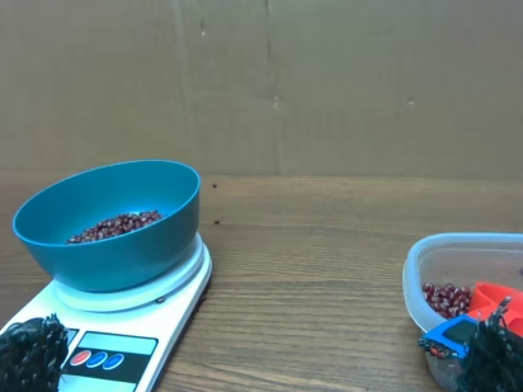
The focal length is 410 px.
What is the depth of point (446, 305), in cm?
31.1
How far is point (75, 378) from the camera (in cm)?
30.1
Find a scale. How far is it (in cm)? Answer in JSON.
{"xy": [125, 324], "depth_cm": 34.1}
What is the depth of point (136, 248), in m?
0.323
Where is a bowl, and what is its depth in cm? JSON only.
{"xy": [108, 265], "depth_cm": 32.4}
